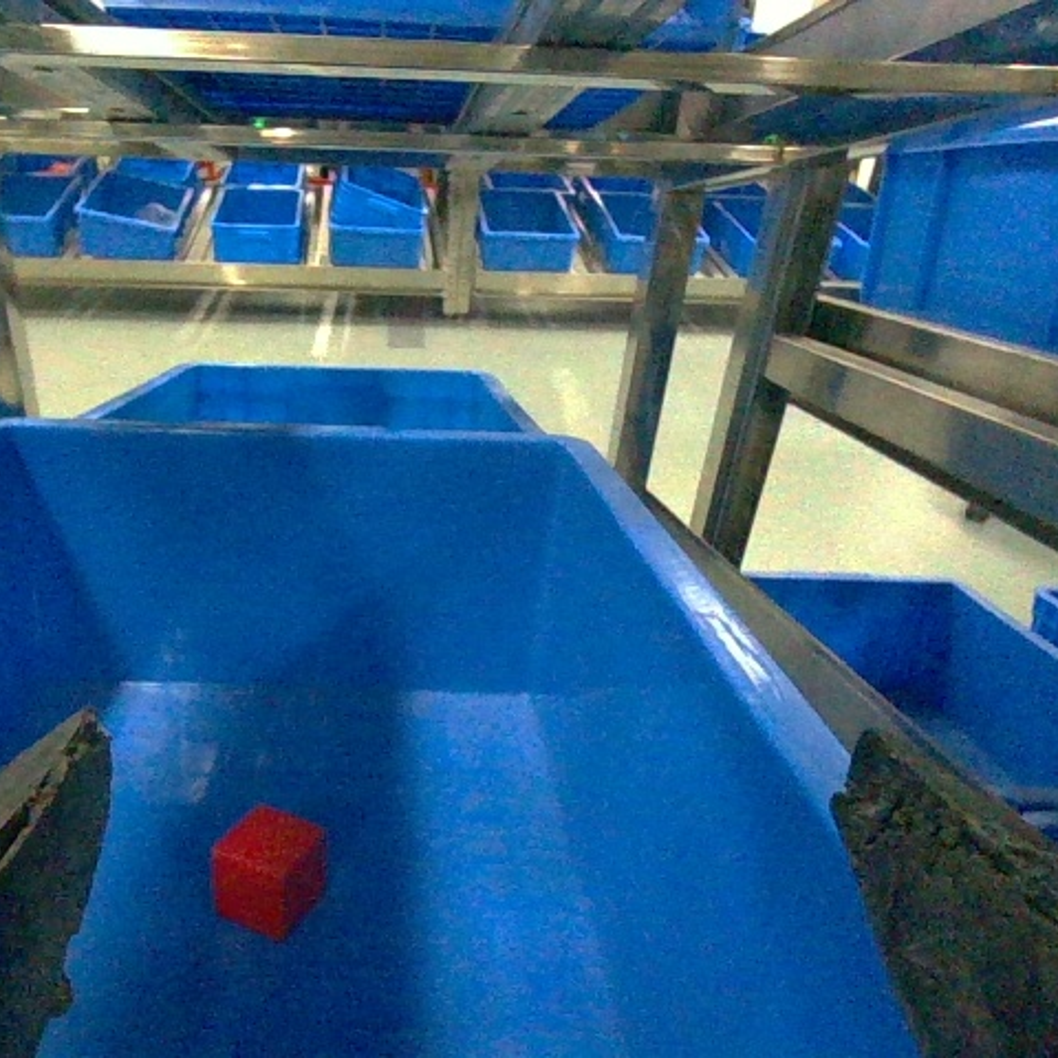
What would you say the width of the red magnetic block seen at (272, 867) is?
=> 2.0 inches
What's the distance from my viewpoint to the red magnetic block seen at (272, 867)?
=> 14.3 inches
